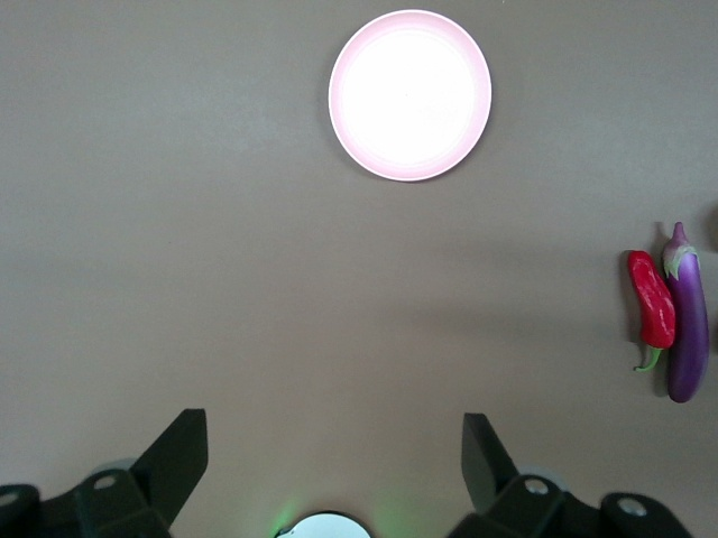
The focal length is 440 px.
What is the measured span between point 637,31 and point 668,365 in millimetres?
446

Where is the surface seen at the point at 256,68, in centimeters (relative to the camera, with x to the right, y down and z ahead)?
(-13.7, -26.4, 55.6)

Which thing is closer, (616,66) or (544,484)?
(544,484)

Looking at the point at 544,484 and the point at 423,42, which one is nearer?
the point at 544,484

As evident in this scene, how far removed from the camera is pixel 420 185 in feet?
1.892

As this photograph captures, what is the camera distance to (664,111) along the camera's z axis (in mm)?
544

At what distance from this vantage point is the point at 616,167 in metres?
0.561

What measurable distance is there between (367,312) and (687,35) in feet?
1.725

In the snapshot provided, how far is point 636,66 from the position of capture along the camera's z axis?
53.4cm

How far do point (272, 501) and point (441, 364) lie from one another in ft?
1.168

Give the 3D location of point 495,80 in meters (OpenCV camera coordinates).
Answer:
(0.167, -0.244, 0.544)

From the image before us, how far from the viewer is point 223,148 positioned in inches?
22.84

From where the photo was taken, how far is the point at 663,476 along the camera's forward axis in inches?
25.62

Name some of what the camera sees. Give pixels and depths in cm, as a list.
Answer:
- pink plate (410, 96): 54.5 cm
- eggplant (687, 325): 56.1 cm
- chili (653, 298): 56.2 cm

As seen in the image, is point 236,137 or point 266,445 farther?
point 266,445

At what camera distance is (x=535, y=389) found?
2.072 feet

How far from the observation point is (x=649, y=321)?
575mm

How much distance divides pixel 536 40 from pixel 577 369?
0.445 meters
